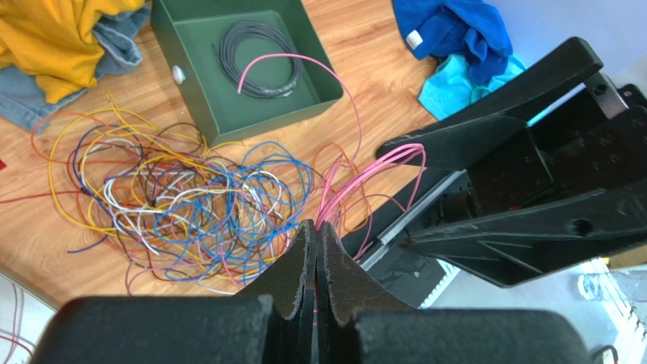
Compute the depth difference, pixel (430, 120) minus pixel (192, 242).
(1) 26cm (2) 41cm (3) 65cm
1
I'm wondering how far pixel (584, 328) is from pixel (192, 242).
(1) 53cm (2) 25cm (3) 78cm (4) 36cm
3
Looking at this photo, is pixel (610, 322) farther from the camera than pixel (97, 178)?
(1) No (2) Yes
2
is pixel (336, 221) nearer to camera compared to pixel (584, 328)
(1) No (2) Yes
2
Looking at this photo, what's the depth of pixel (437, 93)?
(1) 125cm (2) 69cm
2
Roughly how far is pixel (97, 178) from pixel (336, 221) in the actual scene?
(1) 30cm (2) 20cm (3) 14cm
1
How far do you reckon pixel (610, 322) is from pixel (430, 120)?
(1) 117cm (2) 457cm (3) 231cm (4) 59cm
4
